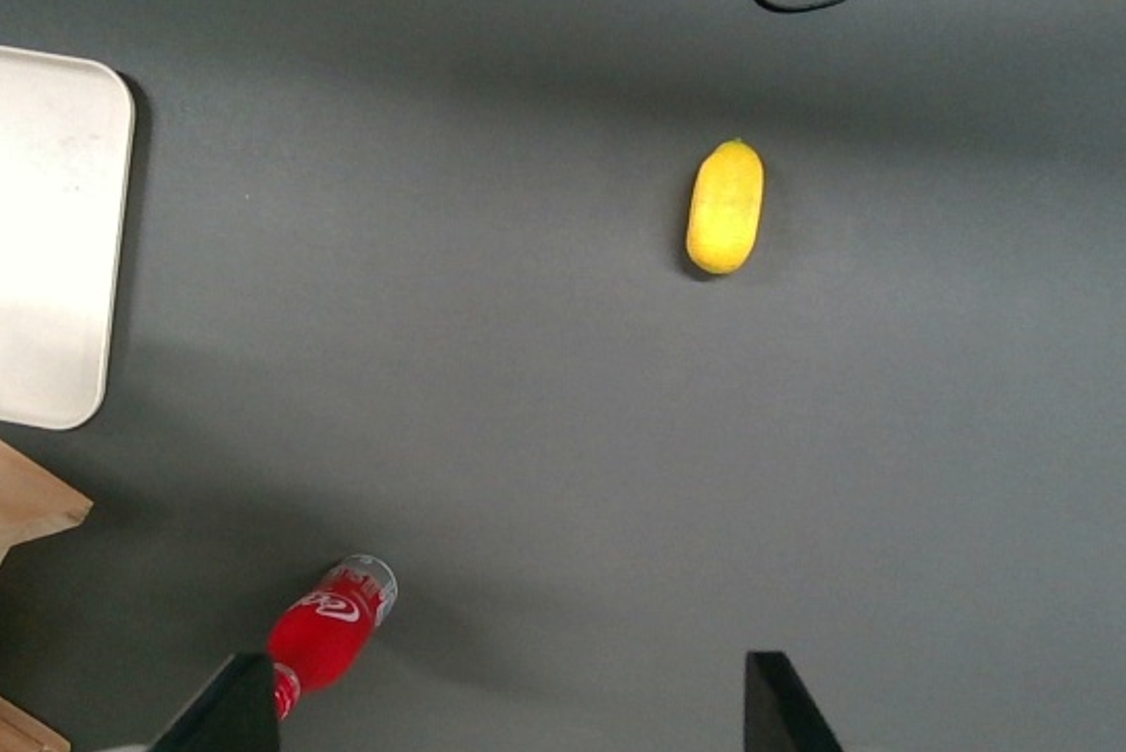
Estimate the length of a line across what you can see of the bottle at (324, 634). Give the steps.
Actual span ≈ 5.0 cm
Edge pixels: (294, 604), (351, 661)
Span in pixels = √((351 − 294)² + (661 − 604)²) = 81 px
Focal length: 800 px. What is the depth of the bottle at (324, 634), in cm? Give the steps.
Distance from the camera = focal length × actual span / span in pixels = 800 × 5.0 / 81 = 49.4 cm
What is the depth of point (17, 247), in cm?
58.9
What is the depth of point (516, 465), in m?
0.592
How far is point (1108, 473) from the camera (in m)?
0.579
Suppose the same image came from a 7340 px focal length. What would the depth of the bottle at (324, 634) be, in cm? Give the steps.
Distance from the camera = focal length × actual span / span in pixels = 7340 × 5.0 / 81 = 453.1 cm
